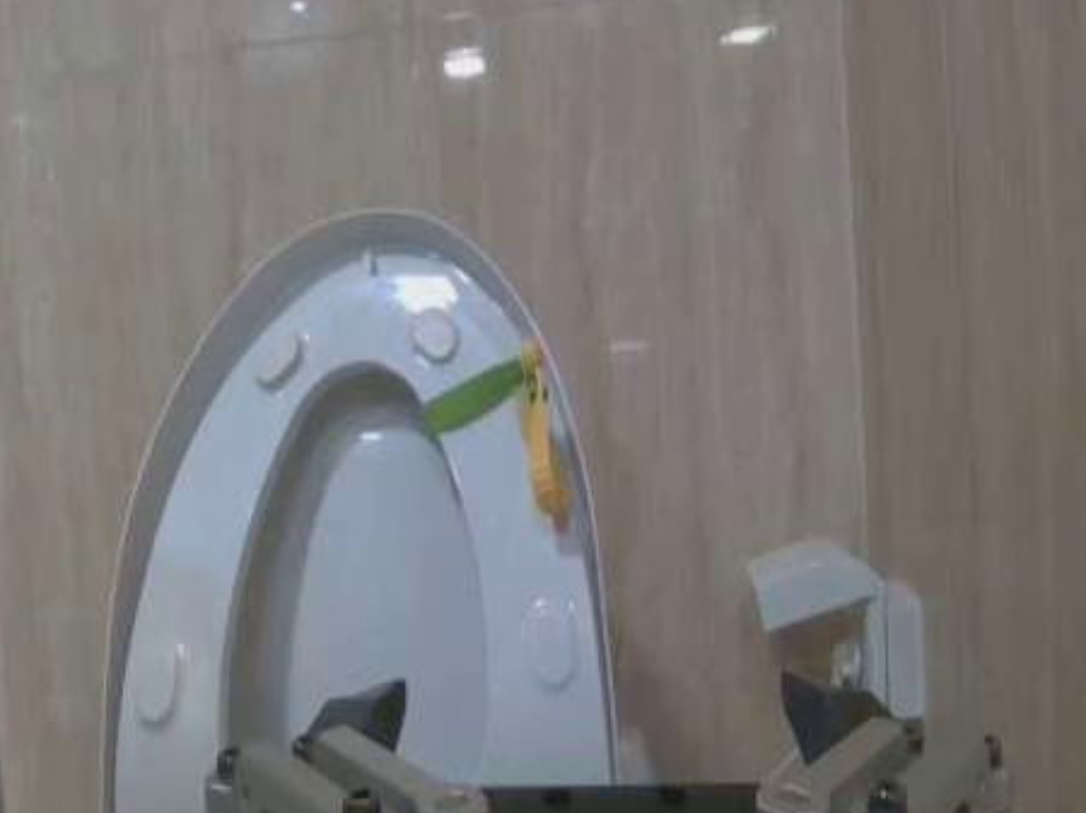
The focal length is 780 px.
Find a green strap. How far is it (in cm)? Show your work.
Position in the image: (476, 396)
Opposite edges: (427, 424), (522, 371)
Size in the image = √((522 − 427)² + (424 − 371)²) = 109 px
Actual size ≈ 8.1 cm
Depth = focal length × actual size ÷ size in the image = 780 × 8.1 ÷ 109 = 58.0 cm
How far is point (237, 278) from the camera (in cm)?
92.0
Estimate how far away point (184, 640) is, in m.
0.595
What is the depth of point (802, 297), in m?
0.884
